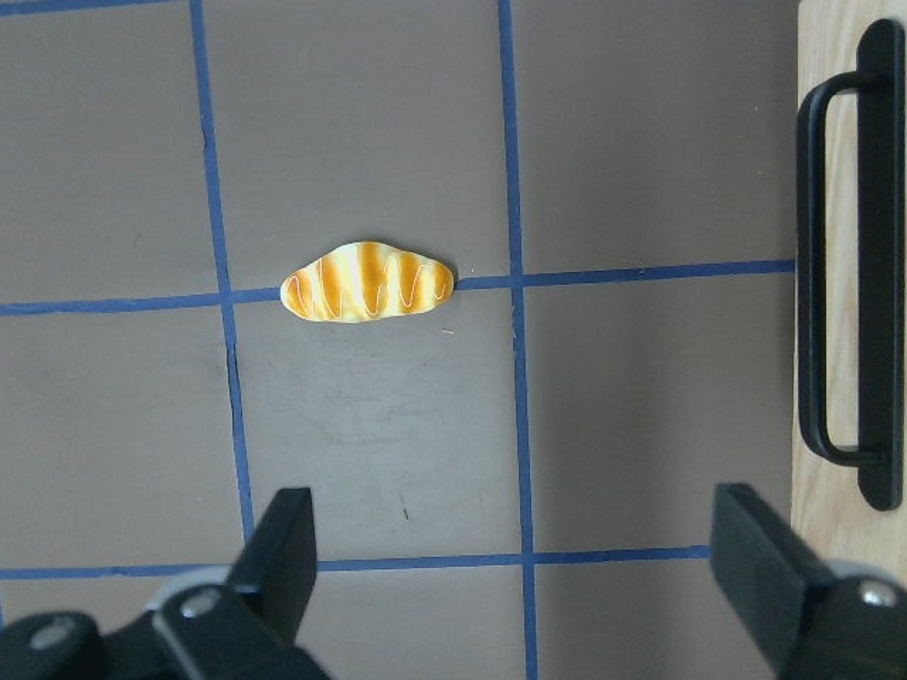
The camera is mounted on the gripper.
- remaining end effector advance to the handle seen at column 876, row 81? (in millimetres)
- Approximately 177 mm
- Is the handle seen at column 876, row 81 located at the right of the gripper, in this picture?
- Yes
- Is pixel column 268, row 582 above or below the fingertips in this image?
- Below
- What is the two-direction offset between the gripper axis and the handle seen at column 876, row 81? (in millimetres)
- Right by 174 mm, up by 124 mm
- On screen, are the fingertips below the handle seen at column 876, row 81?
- Yes
